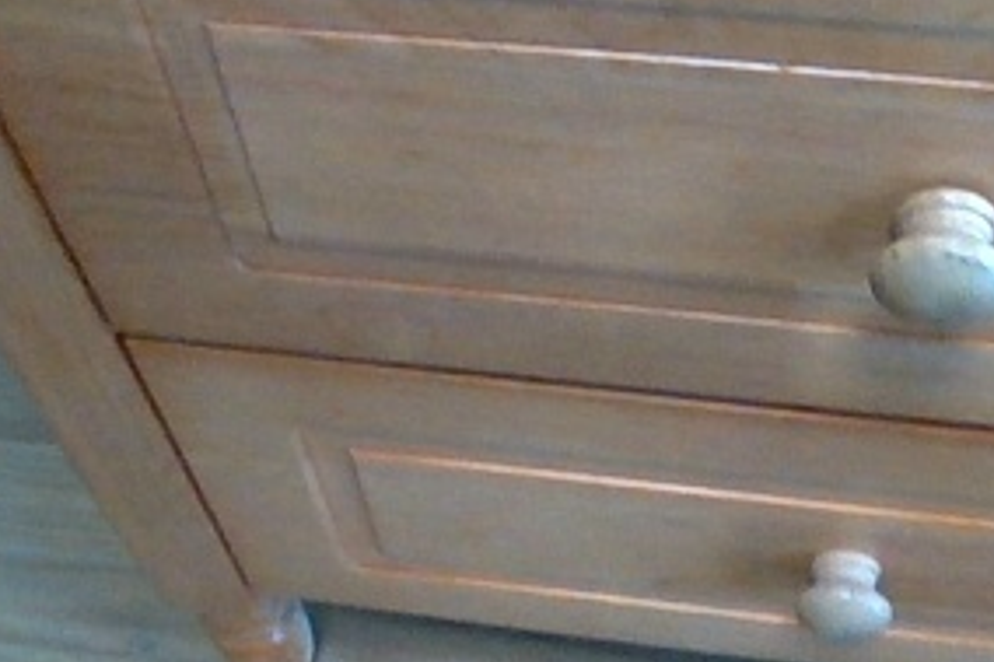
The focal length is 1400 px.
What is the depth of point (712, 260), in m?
0.275
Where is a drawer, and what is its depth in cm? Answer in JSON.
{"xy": [603, 162], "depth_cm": 25.6}
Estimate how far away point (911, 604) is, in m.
0.393
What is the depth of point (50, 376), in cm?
35.5
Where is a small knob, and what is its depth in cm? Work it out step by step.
Position in the image: (845, 593)
Edge pixels: (845, 548), (845, 642)
Size in the image = 642 - 548 = 94 px
Real size ≈ 2.5 cm
Distance from the camera = focal length × real size / size in the image = 1400 × 2.5 / 94 = 37.2 cm
